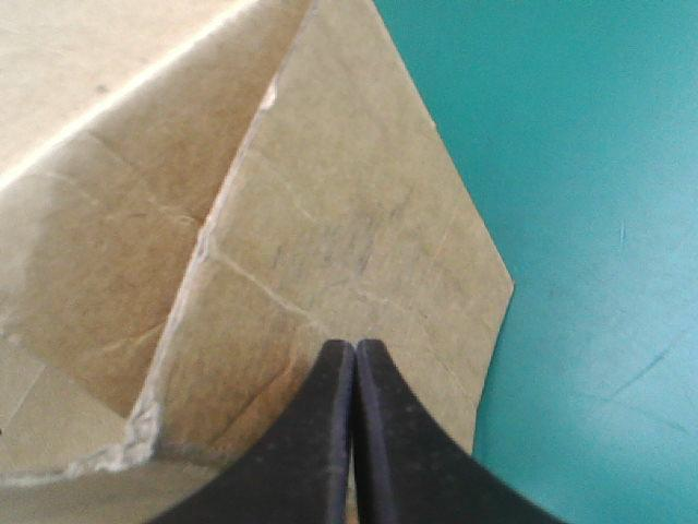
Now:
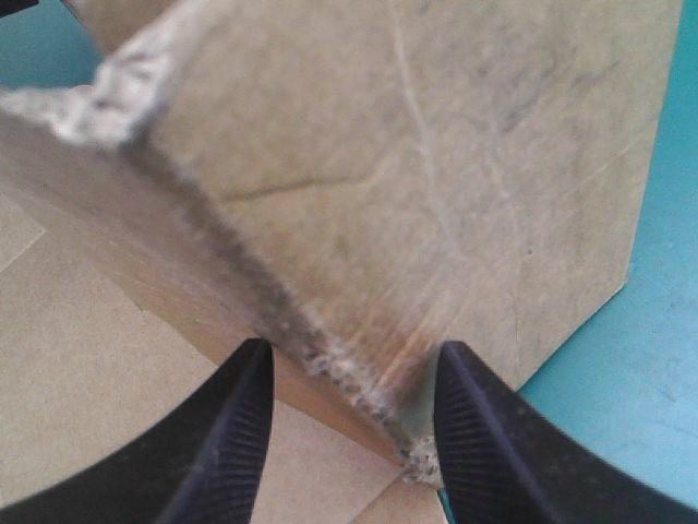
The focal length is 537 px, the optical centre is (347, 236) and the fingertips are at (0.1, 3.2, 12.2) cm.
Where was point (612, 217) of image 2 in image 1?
[473, 257]
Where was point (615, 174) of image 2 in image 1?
[455, 234]
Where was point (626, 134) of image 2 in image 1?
[447, 211]
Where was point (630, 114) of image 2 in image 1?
[442, 200]
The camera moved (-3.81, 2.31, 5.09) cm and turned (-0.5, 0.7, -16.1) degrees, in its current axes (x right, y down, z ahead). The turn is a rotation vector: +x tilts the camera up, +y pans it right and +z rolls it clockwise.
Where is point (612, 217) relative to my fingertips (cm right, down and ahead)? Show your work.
In image 1: (473, 257)
Lens distortion: small
Without the rotation = (473, 257) rotated by (0.5, -0.7, 16.1) degrees = (456, 285)
Shift in x = 456 - 612 = -156 px
Pixels from centre = 456 - 347 = 109 px
Depth = (focal length * move right - pixels from centre * move ahead) / shift = (537 * (-3.81) - 109 * 5.09) / (-156) = (-2045.97 - 554.81) / (-156) = -2600.78 / (-156) = 16.7 cm
Right of the camera = (x - centre x) * depth / focal length = (612 - 347) * 16.7 / 537 = 8.2 cm
Down from the camera = (y - centre y) * depth / focal length = (217 - 236) * 16.7 / 537 = -0.6 cm
Offset = (right, down, depth) - fingertips = (8.2, -0.6, 16.7) - (0.1, 3.2, 12.2) = (8.1, -3.8, 4.5) cm
Would closing now pinch that exact spot? no
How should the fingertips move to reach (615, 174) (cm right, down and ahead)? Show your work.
In image 1: (455, 234)
Lens distortion: small
Without the rotation = (455, 234) rotated by (0.5, -0.7, 16.1) degrees = (445, 258)
Shift in x = 445 - 615 = -170 px
Pixels from centre = 445 - 347 = 98 px
Depth = (focal length * move right - pixels from centre * move ahead) / shift = (537 * (-3.81) - 98 * 5.09) / (-170) = (-2045.97 - 498.82) / (-170) = -2544.79 / (-170) = 15.0 cm
Right of the camera = (x - centre x) * depth / focal length = (615 - 347) * 15.0 / 537 = 7.5 cm
Down from the camera = (y - centre y) * depth / focal length = (174 - 236) * 15.0 / 537 = -1.7 cm
Offset = (right, down, depth) - fingertips = (7.5, -1.7, 15.0) - (0.1, 3.2, 12.2) = (7.4, -4.9, 2.8) cm
Would closing now pinch that exact spot? no
